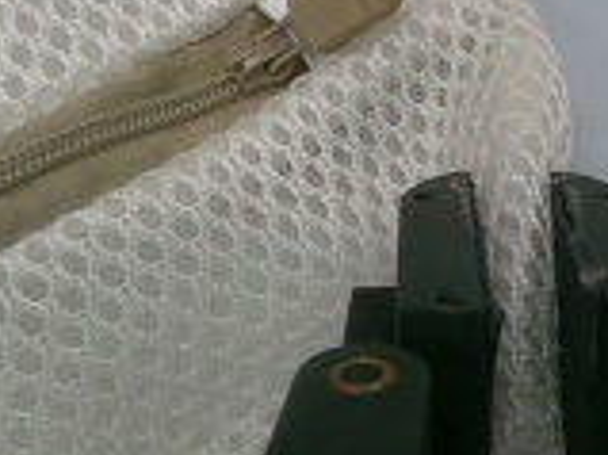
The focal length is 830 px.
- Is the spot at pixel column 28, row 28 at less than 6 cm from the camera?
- Nope
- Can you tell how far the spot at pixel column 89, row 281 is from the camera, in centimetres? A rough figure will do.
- It's about 11 cm away.
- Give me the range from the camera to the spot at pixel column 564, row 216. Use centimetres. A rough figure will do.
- I'd estimate 9 cm.
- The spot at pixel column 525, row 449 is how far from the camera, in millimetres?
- Roughly 87 mm.
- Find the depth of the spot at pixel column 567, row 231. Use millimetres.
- 84 mm from the camera.
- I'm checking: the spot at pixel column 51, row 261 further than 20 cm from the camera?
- Nope
